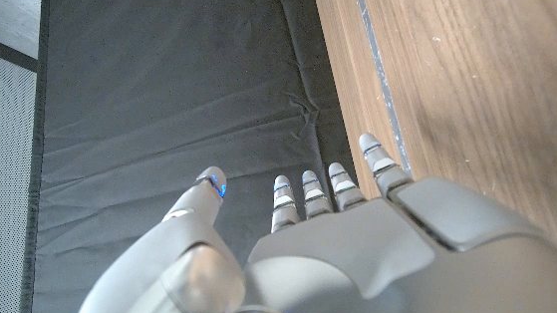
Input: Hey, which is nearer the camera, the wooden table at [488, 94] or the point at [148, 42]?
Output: wooden table at [488, 94]
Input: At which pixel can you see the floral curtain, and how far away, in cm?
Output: floral curtain not visible
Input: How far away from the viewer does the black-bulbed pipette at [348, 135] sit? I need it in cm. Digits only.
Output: can't see any black-bulbed pipette
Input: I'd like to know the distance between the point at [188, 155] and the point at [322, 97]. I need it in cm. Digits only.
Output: 35.1
